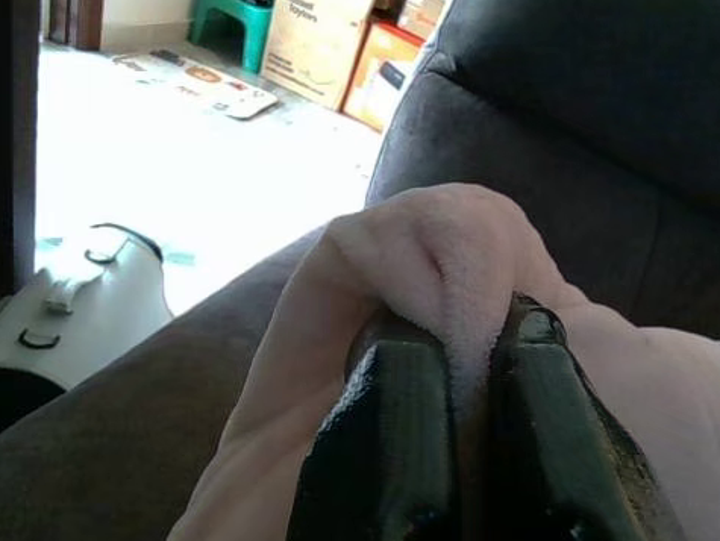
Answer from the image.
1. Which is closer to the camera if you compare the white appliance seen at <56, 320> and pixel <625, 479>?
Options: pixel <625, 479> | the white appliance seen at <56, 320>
pixel <625, 479>
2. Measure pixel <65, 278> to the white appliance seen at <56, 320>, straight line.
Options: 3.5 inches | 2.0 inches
3.5 inches
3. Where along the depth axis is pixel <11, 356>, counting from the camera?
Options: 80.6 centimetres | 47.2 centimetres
80.6 centimetres
